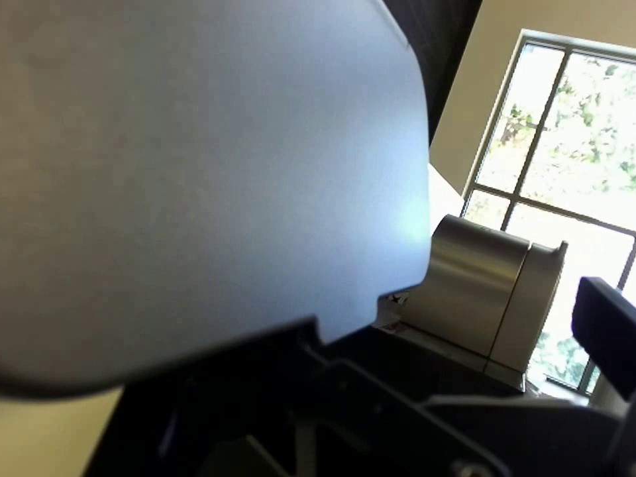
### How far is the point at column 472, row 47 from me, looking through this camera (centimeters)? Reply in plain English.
From the viewpoint of this photo, the point at column 472, row 47 is 346 cm away.

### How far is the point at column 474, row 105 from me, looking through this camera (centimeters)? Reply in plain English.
From the viewpoint of this photo, the point at column 474, row 105 is 344 cm away.

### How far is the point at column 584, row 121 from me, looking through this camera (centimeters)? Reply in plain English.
From the viewpoint of this photo, the point at column 584, row 121 is 314 cm away.

